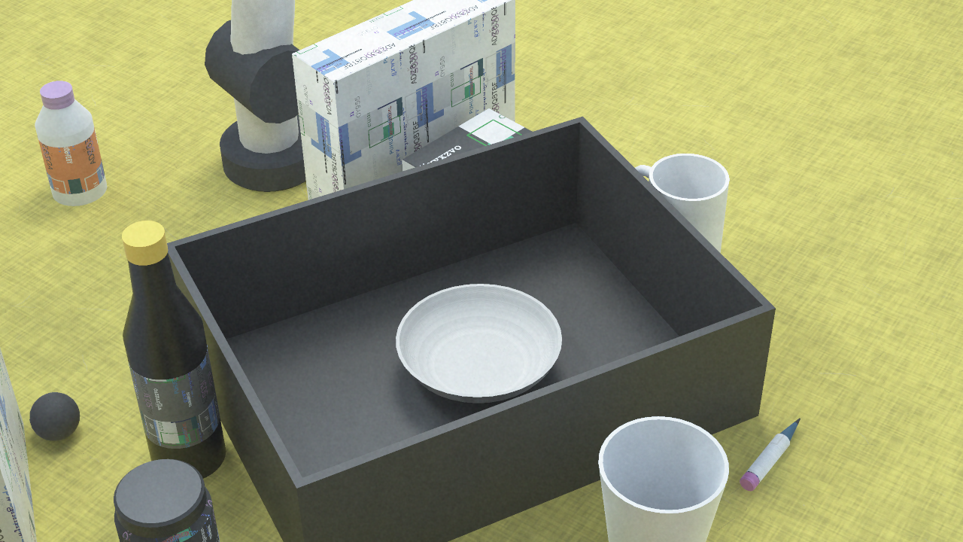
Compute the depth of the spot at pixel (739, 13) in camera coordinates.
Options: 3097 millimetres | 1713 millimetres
1713 millimetres
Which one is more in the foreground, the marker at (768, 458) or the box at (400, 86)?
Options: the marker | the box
the marker
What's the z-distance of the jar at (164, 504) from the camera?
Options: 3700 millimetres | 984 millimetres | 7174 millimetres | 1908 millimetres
984 millimetres
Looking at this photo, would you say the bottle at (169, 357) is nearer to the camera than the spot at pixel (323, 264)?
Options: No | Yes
Yes
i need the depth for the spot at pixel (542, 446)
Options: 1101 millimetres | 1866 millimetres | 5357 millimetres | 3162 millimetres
1101 millimetres
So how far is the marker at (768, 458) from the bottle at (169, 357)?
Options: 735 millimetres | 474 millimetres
474 millimetres
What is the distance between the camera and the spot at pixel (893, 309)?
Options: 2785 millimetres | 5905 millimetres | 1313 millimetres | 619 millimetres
1313 millimetres
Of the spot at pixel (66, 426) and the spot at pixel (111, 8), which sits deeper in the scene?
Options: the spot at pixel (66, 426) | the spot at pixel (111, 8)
the spot at pixel (111, 8)
